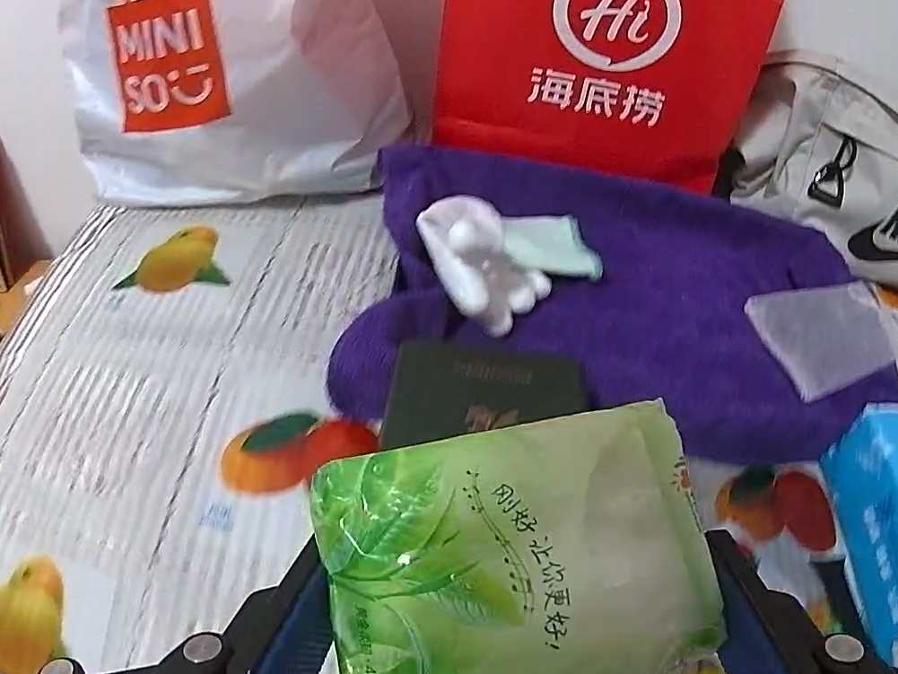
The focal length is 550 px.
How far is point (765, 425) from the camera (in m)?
0.268
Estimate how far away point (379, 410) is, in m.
0.251
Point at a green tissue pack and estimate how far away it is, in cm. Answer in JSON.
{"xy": [523, 569], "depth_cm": 9.0}
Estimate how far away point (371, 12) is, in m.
0.289
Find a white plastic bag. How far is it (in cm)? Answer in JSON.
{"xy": [224, 42], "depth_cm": 22.3}
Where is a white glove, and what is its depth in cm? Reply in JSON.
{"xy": [464, 232], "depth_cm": 27.5}
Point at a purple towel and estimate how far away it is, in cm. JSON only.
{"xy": [663, 326], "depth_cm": 33.9}
